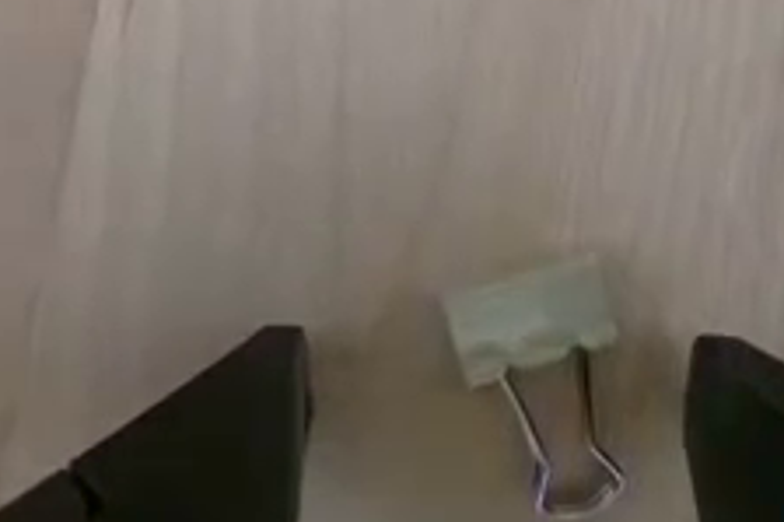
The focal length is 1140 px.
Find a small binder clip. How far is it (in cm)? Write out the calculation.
Position in the image: (526, 324)
Endpoints: (518, 278), (585, 518)
Apparent size = √((585 - 518)² + (518 - 278)²) = 249 px
Actual size ≈ 2.3 cm
Distance = focal length · actual size / apparent size = 1140 · 2.3 / 249 = 10.5 cm
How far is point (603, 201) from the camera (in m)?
0.103
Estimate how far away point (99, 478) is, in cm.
7.3
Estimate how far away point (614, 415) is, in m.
0.103
